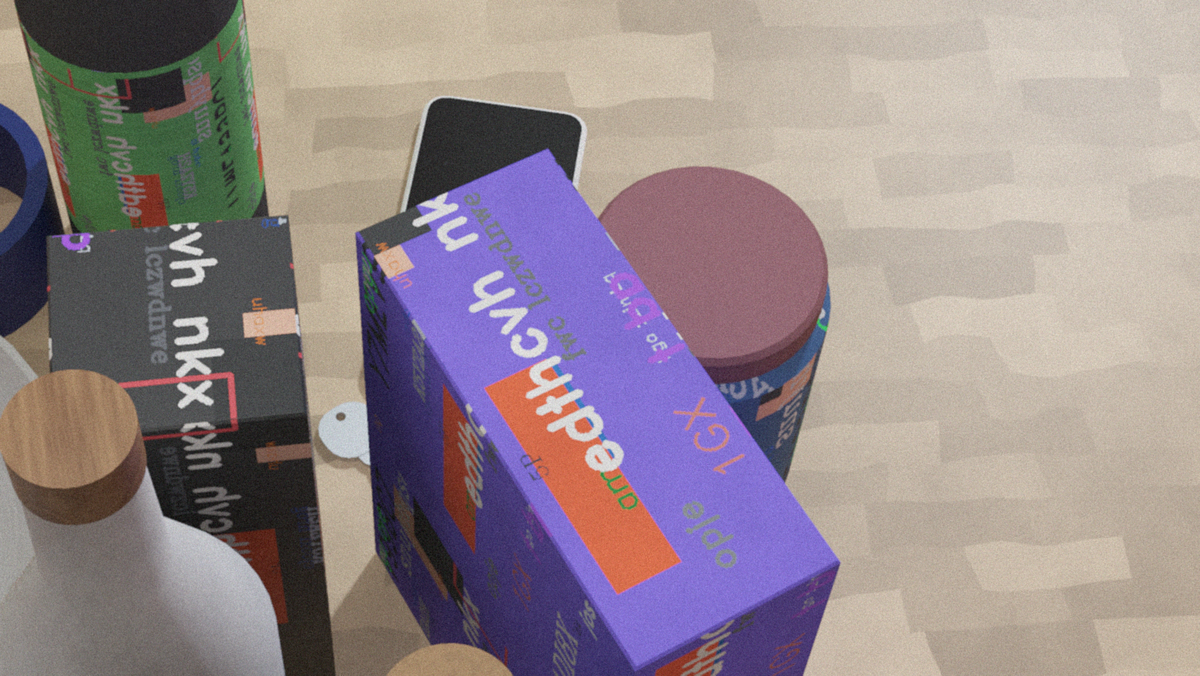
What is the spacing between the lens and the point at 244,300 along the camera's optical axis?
24.73 inches

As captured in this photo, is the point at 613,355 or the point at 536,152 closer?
the point at 613,355

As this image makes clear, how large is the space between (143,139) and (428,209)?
0.163m

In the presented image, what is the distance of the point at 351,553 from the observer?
79.9 cm

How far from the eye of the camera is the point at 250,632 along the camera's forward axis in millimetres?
564

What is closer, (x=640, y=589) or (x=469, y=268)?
(x=640, y=589)

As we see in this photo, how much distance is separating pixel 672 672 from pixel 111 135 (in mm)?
300

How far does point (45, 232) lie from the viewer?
0.827 metres

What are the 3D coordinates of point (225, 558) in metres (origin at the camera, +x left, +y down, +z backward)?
(0.097, 0.057, -0.568)

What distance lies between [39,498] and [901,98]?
21.10 inches

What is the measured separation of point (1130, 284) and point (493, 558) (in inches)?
13.92

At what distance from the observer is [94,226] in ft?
2.643

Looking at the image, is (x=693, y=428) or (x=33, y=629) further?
(x=693, y=428)

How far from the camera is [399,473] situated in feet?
2.331

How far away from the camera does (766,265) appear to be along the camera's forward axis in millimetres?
723

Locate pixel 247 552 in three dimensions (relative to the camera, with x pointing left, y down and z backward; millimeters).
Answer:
(108, 66, -673)

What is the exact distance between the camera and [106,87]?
2.391 feet
